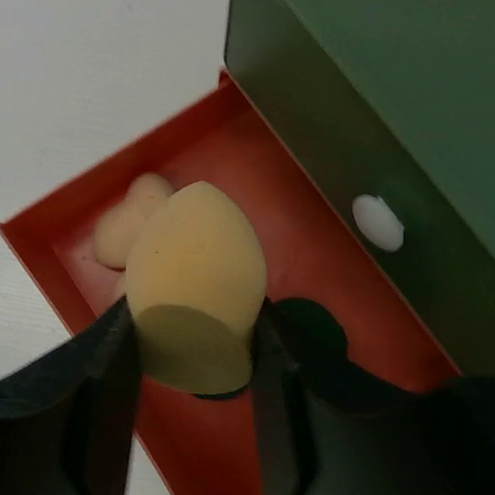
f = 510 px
Input: Would swinging the camera left bring the white knob closer to the middle of the image?
Output: no
Input: If you stood behind the lens, would the white knob be on your right compared to the tan egg-shaped sponge?
Output: yes
Input: Sweeping sideways from the photo's centre, which direction gets you to the edge without ever passing the open red drawer at <50, 247>, left or right?
Output: right
